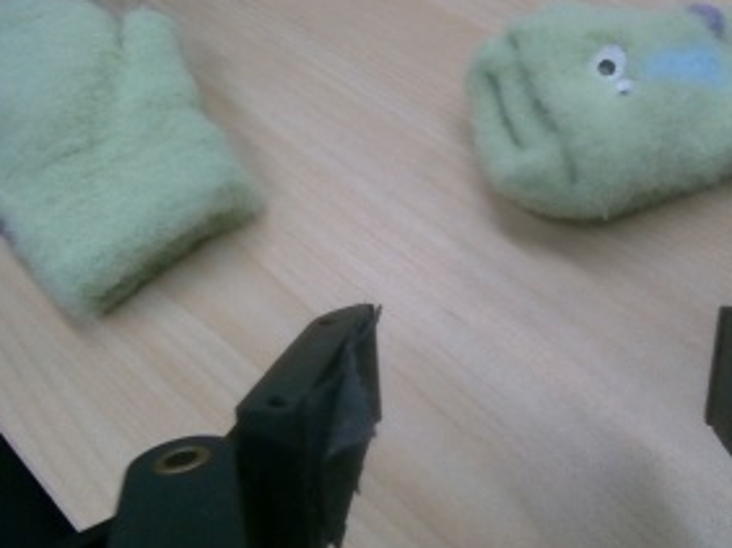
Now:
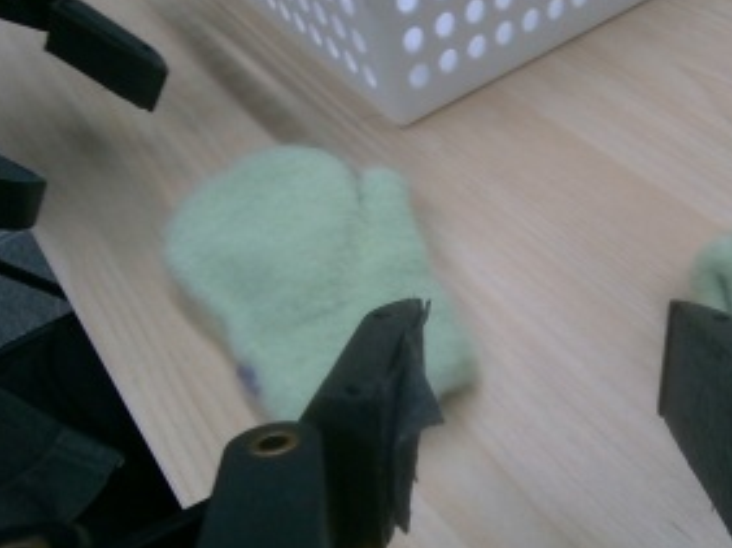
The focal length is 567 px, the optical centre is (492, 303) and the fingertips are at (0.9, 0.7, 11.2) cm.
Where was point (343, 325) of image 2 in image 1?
[100, 163]
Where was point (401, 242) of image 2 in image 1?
[162, 78]
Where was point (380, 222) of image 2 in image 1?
[139, 60]
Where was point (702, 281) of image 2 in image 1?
[472, 83]
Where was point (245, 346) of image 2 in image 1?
out of view
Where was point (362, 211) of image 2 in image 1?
[120, 52]
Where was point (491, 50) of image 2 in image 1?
out of view
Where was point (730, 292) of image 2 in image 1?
[499, 88]
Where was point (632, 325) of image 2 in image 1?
[420, 144]
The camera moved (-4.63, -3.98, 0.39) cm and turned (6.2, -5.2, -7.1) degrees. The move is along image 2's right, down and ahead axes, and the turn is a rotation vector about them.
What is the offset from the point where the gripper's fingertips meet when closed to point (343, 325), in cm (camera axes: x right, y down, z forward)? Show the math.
Match in image 1: (100, 163)
Lens distortion: small
With the camera's turn undone = (100, 163) rotated by (-6.2, 5.2, 7.1) degrees = (194, 192)
Parallax in x = 194 - 343 = -149 px
Pixels from centre = 194 - 492 = -298 px
Depth = (focal length · move right - pixels from centre · move ahead) / parallax = (567 · (-4.63) - (-298) · 0.39) / (-149) = (-2625.21 - (-116.22)) / (-149) = -2508.99 / (-149) = 16.8 cm
Right of the camera = (x - centre x) · depth / focal length = (343 - 492) · 16.8 / 567 = -4.4 cm
Down from the camera = (y - centre y) · depth / focal length = (325 - 303) · 16.8 / 567 = 0.7 cm
Offset = (right, down, depth) - fingertips = (-4.4, 0.7, 16.8) - (0.9, 0.7, 11.2) = (-5.3, 0.0, 5.6) cm
Between the fingers? no
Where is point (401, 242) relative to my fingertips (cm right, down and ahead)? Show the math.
Match in image 1: (162, 78)
Lens distortion: small
With the camera's turn undone = (162, 78) rotated by (-6.2, 5.2, 7.1) degrees = (262, 122)
Parallax in x = 262 - 401 = -139 px
Pixels from centre = 262 - 492 = -230 px
Depth = (focal length · move right - pixels from centre · move ahead) / parallax = (567 · (-4.63) - (-230) · 0.39) / (-139) = (-2625.21 - (-89.7)) / (-139) = -2535.51 / (-139) = 18.2 cm
Right of the camera = (x - centre x) · depth / focal length = (401 - 492) · 18.2 / 567 = -2.9 cm
Down from the camera = (y - centre y) · depth / focal length = (242 - 303) · 18.2 / 567 = -2.0 cm
Offset = (right, down, depth) - fingertips = (-2.9, -2.0, 18.2) - (0.9, 0.7, 11.2) = (-3.8, -2.7, 7.0) cm
Between the fingers? no
